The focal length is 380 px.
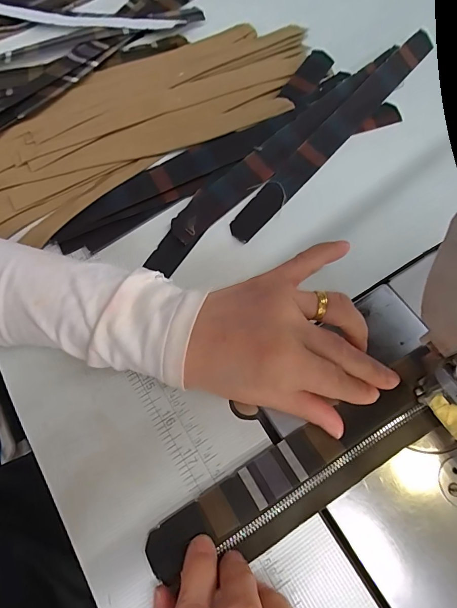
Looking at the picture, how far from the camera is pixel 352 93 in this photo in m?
0.310

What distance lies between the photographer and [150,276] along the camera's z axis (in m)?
0.216

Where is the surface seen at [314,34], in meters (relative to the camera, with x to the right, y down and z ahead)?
(0.080, -0.250, 0.356)

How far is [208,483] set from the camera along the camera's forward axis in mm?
214

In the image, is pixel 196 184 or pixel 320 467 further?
pixel 196 184

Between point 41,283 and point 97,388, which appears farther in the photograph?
point 97,388

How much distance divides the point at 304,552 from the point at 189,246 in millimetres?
195

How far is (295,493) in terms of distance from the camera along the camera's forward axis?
0.684 feet

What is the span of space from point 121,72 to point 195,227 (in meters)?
0.185

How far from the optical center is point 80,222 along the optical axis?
276mm

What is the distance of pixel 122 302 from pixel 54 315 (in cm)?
3.8

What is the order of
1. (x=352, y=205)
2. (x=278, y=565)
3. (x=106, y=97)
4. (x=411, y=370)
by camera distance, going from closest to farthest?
(x=278, y=565) < (x=411, y=370) < (x=352, y=205) < (x=106, y=97)

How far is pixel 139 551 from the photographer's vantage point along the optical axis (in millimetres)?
202

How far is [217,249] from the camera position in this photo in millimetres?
274

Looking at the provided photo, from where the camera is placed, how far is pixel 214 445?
0.222 metres

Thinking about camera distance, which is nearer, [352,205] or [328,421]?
[328,421]

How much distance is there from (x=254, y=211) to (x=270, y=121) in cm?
7.8

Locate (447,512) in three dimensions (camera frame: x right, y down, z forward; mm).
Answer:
(149, 142, 262)

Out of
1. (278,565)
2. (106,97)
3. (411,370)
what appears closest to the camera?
(278,565)

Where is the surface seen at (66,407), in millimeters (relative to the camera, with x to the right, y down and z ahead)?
(-97, 63, 231)

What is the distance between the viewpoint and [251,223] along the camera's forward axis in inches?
10.92

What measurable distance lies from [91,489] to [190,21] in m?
0.400

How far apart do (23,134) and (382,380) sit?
0.323 m
